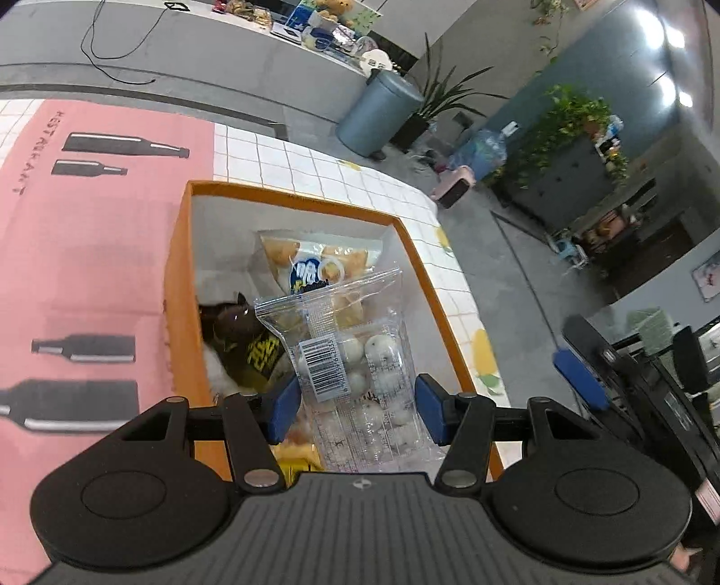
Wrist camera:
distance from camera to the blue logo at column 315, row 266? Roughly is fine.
26 cm
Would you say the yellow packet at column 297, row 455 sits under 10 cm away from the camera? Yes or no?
no
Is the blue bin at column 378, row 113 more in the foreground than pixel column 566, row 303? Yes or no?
yes
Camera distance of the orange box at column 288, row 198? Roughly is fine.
25 cm
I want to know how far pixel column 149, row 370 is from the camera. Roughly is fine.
22 cm
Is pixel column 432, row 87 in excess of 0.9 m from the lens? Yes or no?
yes
